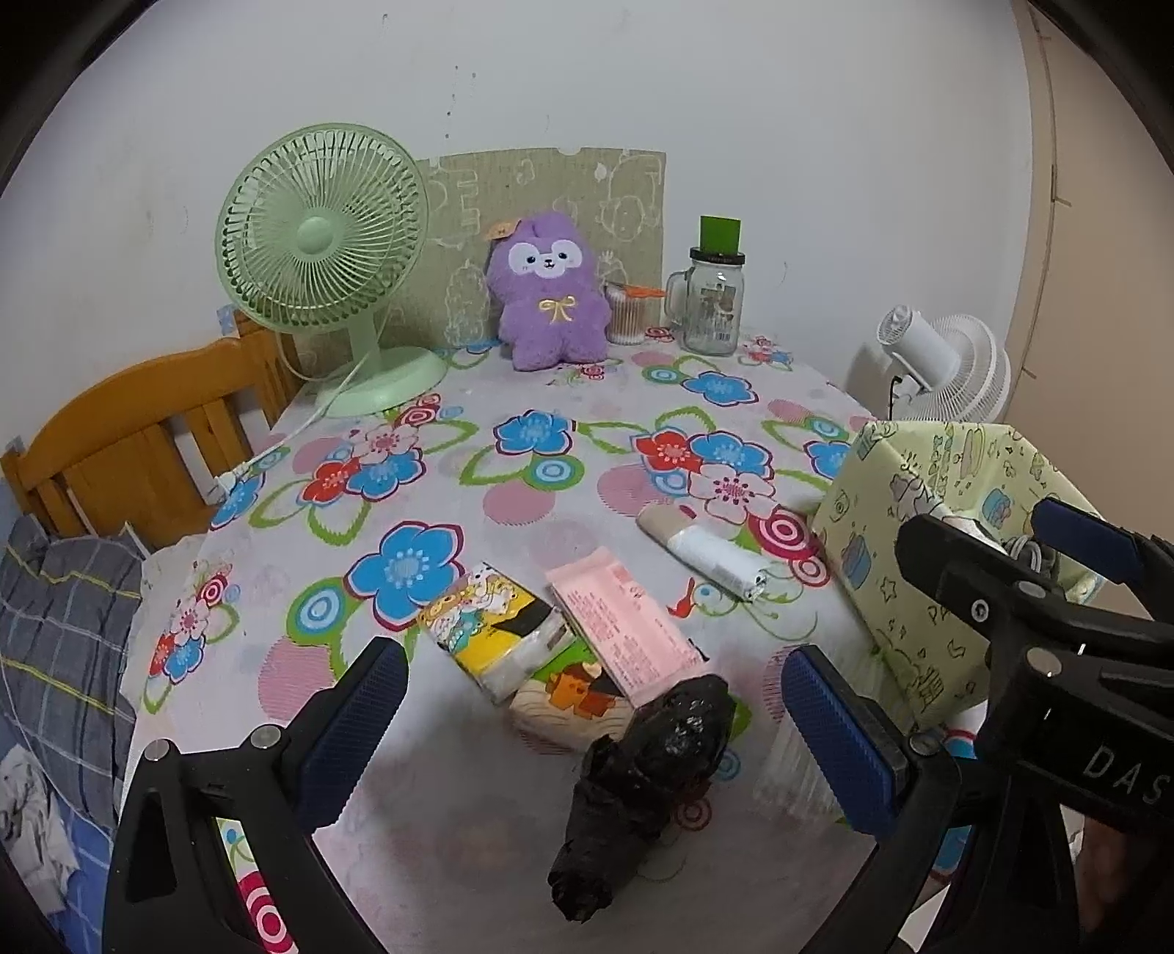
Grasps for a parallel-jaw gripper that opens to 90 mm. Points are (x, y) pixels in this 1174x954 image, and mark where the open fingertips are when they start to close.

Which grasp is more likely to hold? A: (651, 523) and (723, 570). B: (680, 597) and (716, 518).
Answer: B

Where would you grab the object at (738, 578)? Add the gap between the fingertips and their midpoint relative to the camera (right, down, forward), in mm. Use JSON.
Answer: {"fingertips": [[663, 583], [735, 533]], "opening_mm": 69, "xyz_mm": [69, 27, 277]}

